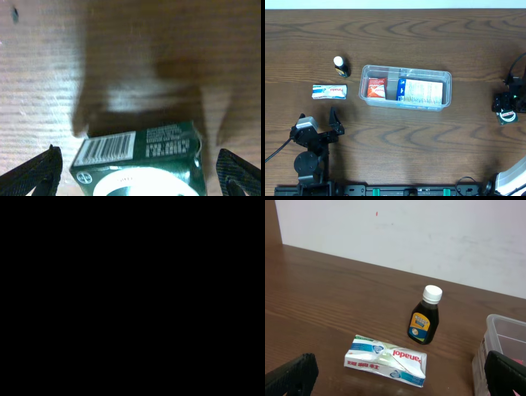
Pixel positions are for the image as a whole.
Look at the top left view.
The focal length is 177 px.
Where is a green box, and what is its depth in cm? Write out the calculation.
Position in the image: (141, 150)
Opposite edges: (75, 158), (201, 158)
Span in pixels = 201 - 75 = 126 px
True span ~ 5.8 cm
Distance from the camera = focal length * true span / span in pixels = 177 * 5.8 / 126 = 8.1 cm
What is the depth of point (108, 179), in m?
0.079
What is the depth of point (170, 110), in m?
0.094
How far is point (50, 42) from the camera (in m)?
0.082
